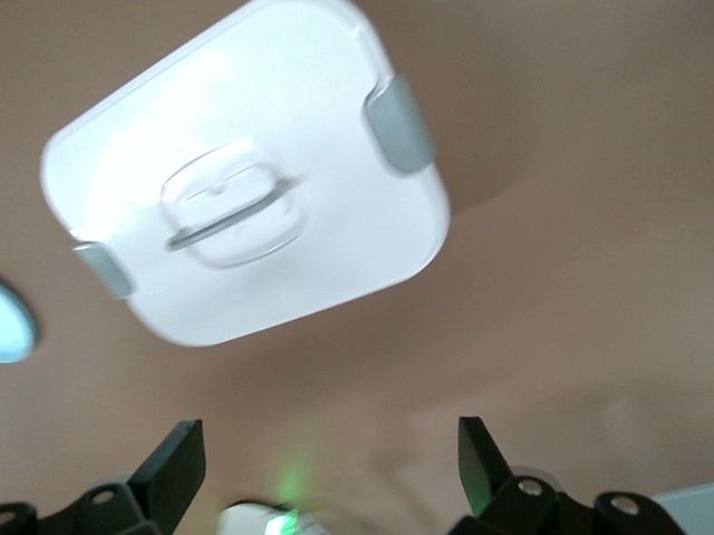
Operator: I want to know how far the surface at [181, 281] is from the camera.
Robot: 41.7 centimetres, roughly.
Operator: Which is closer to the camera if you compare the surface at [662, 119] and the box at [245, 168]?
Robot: The box at [245, 168], I think.
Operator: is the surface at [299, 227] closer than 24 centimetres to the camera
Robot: No.
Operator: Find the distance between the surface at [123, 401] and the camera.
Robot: Estimated at 77.7 centimetres.
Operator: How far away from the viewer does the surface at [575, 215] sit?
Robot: 47.8 centimetres or so.
